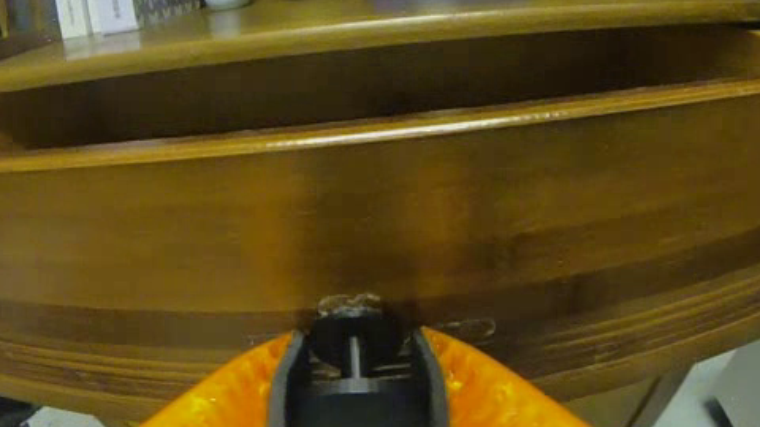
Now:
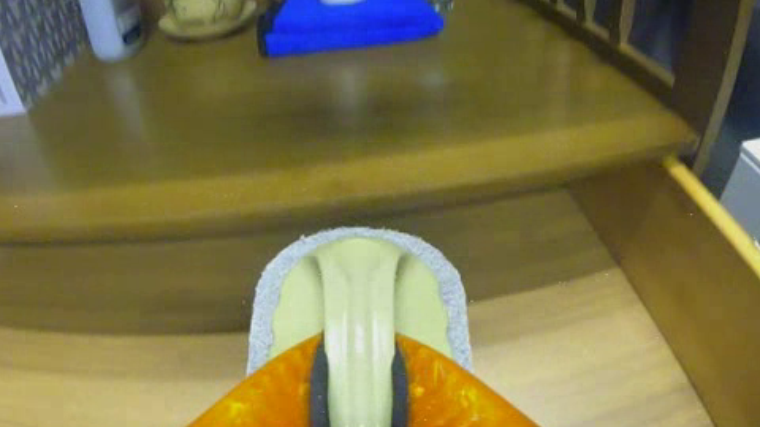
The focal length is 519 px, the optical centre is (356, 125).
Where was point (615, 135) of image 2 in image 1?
[692, 4]
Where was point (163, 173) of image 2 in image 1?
[278, 28]
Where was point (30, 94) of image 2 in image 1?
[144, 16]
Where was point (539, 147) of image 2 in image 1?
[627, 6]
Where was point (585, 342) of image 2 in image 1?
hidden
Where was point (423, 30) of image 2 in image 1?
out of view
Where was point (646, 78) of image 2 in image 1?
out of view
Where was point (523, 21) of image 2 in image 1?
out of view
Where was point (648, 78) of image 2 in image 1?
out of view
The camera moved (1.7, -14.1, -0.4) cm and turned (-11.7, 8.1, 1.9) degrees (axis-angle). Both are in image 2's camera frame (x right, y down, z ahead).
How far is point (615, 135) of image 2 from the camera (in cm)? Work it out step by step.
In image 1: (692, 4)
Lens distortion: too large to triangulate
Estimated depth ≈ 25.2 cm
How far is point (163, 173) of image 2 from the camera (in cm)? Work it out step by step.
In image 1: (278, 28)
Lens distortion: too large to triangulate
Estimated depth ≈ 25.4 cm
